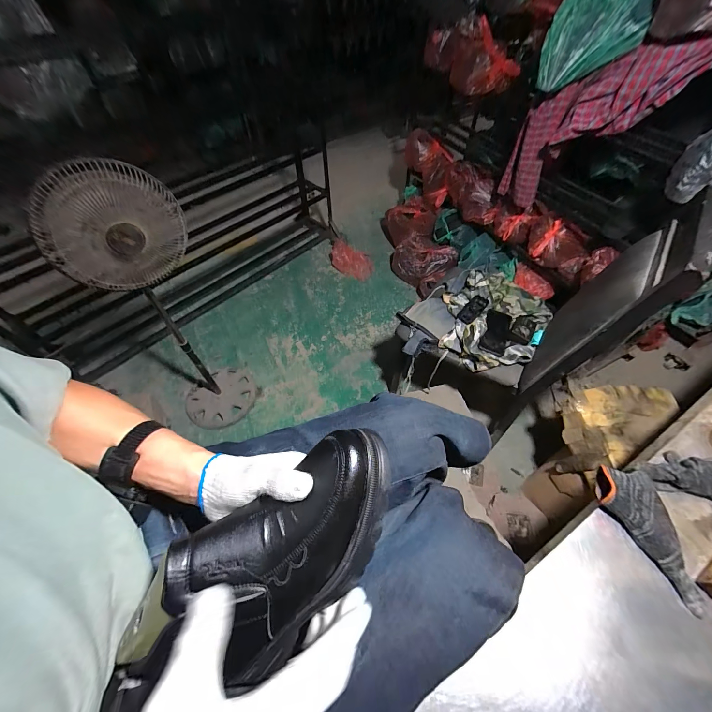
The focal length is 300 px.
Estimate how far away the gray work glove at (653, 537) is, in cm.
44.2
